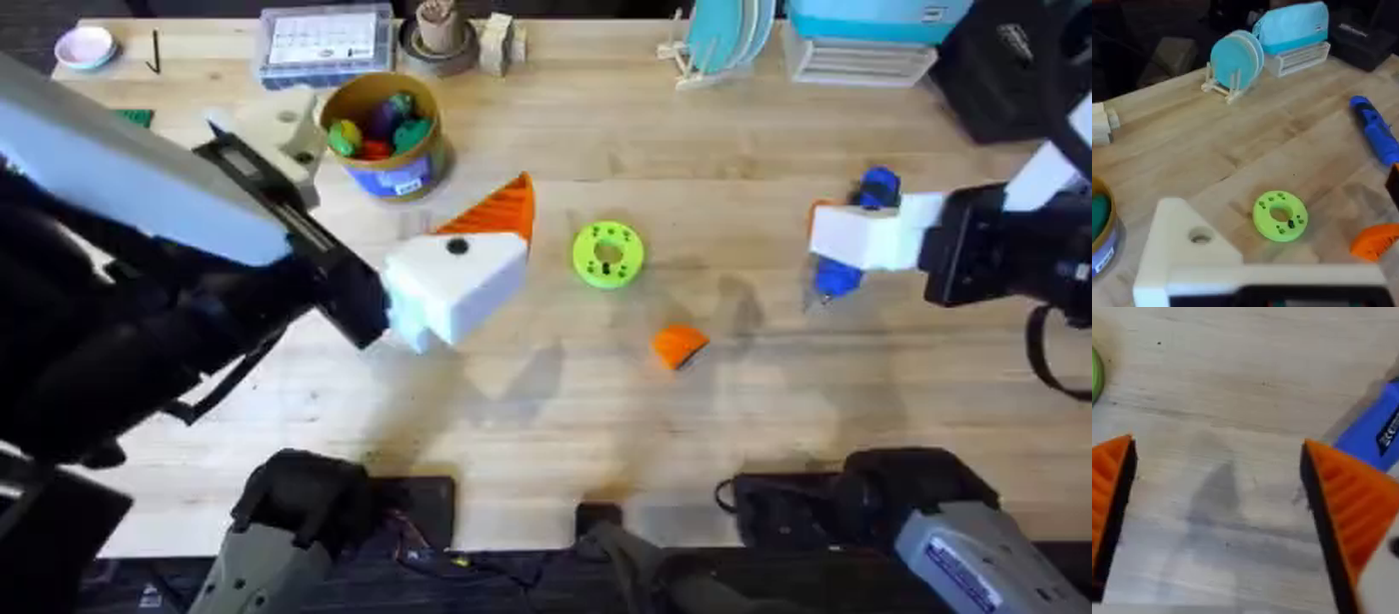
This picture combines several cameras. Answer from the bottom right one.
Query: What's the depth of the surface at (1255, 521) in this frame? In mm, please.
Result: 389 millimetres
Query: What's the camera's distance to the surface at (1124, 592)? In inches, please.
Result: 15.1 inches
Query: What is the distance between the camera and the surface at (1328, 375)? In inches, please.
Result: 15.7 inches
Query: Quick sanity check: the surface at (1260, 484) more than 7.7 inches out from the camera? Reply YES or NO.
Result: YES
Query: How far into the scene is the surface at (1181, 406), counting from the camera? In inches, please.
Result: 15.6 inches
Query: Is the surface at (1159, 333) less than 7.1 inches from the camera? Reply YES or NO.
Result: NO
